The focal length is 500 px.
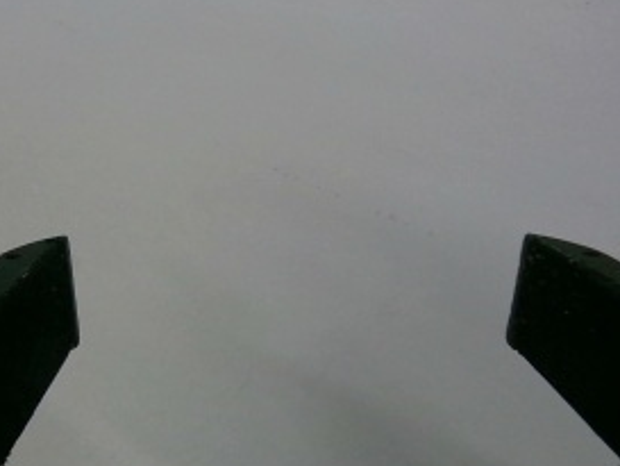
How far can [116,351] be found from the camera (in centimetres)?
14.9

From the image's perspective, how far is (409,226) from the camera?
185 millimetres

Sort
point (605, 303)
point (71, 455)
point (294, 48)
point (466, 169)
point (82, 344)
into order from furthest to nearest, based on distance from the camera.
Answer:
point (294, 48) > point (466, 169) > point (82, 344) > point (71, 455) > point (605, 303)

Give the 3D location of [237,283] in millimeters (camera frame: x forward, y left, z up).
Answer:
(167, 25, -17)

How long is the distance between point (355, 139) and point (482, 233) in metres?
0.067

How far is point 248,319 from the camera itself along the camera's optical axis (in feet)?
0.518

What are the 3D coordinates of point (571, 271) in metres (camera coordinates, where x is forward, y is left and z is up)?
(0.085, -0.041, -0.006)

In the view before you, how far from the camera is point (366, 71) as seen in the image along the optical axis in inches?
9.96

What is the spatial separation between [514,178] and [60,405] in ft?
0.591

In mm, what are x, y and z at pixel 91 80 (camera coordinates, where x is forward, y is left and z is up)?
(249, 116, 81)

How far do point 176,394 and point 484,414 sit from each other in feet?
0.282

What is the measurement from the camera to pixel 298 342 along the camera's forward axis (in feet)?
0.504

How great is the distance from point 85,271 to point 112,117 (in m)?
0.093

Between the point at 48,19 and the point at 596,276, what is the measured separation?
0.333 metres

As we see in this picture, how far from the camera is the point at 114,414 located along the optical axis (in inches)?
5.37

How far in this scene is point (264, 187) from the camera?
197mm

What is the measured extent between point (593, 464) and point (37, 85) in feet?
0.916

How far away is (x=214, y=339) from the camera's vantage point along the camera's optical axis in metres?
0.153

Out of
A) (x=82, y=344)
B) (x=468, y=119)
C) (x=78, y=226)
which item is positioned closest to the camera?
(x=82, y=344)

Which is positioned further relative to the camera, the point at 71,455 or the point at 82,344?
the point at 82,344

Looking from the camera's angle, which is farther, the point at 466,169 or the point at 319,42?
the point at 319,42

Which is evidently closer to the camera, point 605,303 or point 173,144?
point 605,303

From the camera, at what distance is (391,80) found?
0.813 ft
